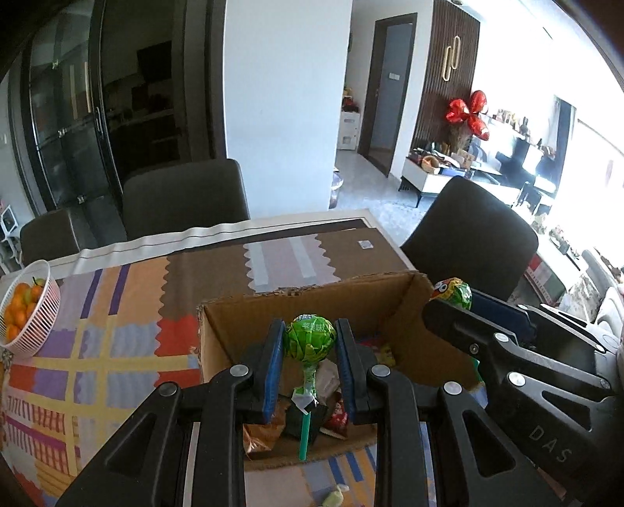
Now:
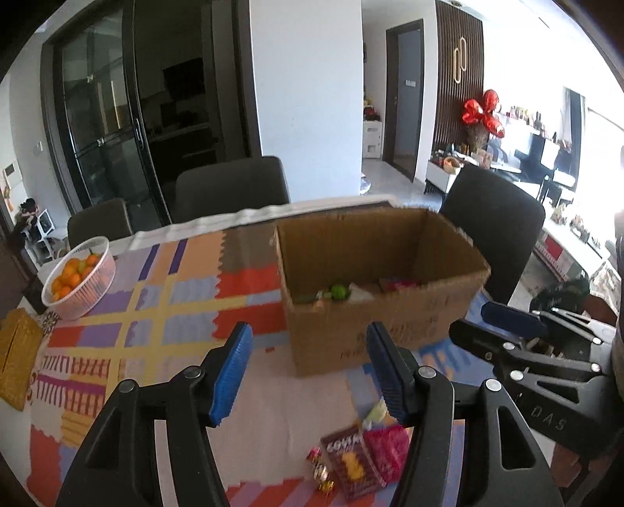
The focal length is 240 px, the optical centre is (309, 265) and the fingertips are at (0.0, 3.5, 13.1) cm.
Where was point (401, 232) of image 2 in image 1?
[377, 299]
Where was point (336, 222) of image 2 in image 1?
[287, 299]
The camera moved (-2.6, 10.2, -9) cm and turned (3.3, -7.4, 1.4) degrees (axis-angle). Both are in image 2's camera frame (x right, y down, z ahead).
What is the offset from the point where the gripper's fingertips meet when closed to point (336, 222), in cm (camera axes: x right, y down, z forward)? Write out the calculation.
Same point in image 1: (287, 299)
Lens distortion: small
With the camera's turn undone = (287, 299) rotated by (-3.3, 7.4, -1.4) degrees = (319, 313)
Shift in y = 313 - 222 = 91 px
Pixels from centre = 313 - 265 = 48 px
Depth = (focal length · move down - pixels from centre · move ahead) / shift = (240 · 10.2 - 48 · (-9)) / 91 = (2448 - (-432)) / 91 = 2880 / 91 = 31.6 cm
Right of the camera = (x - centre x) · depth / focal length = (336 - 309) · 31.6 / 240 = 3.6 cm
Down from the camera = (y - centre y) · depth / focal length = (222 - 265) · 31.6 / 240 = -5.7 cm
From the fingertips = (right, down, depth) - fingertips = (3.6, -5.7, 31.6) - (0.0, 3.5, 13.1) = (3.6, -9.2, 18.5) cm
Between the fingers? no
